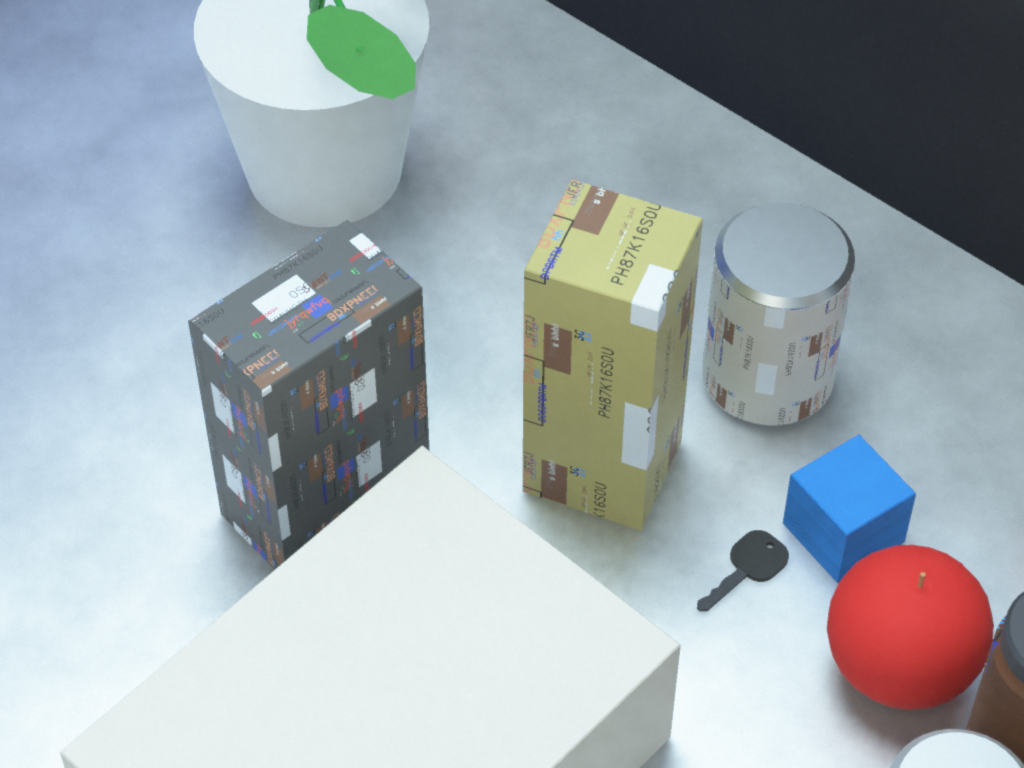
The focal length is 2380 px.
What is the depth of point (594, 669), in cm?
112.1
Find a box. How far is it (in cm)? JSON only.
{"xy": [607, 351], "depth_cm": 116.8}
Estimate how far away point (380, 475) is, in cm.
125.3
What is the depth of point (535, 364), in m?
1.20
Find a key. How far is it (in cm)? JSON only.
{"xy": [749, 564], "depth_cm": 126.0}
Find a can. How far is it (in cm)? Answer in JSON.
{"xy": [776, 312], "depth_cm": 123.8}
